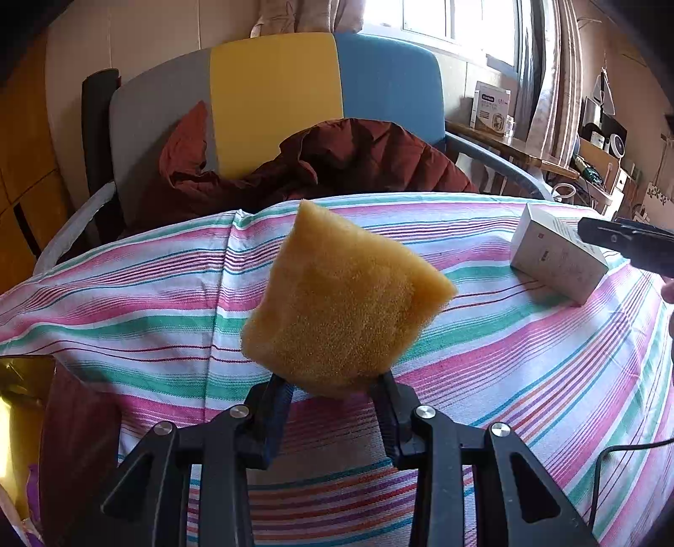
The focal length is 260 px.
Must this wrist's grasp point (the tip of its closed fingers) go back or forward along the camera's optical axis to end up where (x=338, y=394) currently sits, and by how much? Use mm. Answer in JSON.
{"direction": "back", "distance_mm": 30}

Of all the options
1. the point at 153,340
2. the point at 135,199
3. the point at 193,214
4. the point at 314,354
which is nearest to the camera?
the point at 314,354

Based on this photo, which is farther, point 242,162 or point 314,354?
point 242,162

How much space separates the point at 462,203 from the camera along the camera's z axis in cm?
28.0

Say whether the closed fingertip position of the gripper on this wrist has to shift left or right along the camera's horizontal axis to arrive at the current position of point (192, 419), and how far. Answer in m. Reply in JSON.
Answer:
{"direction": "left", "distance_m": 0.069}

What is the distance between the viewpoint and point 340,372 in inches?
3.58

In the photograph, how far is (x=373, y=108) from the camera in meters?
0.632

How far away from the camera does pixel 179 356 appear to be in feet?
0.428

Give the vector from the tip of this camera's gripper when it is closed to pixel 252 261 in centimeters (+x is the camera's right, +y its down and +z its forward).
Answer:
(-6.2, -6.0, 6.8)

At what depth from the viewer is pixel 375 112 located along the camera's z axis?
64.2cm

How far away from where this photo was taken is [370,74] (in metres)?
0.570

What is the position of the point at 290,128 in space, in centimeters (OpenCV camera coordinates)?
(-11.7, -47.4, 62.8)

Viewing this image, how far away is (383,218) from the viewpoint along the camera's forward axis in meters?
0.242

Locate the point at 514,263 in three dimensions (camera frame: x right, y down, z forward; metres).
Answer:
(0.168, -0.028, 0.194)

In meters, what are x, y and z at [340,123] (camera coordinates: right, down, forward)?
(0.014, -0.283, 0.363)

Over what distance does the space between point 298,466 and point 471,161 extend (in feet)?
5.072

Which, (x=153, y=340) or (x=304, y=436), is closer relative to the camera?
(x=304, y=436)

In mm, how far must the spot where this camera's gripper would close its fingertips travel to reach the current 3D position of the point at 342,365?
43

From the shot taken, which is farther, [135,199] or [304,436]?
[135,199]

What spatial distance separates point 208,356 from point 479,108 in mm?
1250

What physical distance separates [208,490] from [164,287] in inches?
6.83

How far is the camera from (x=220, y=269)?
0.621 feet

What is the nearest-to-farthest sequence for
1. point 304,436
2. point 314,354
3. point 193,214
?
point 314,354, point 304,436, point 193,214

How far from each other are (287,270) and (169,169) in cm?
56.6

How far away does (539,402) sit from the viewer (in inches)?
4.20

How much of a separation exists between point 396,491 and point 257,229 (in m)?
0.227
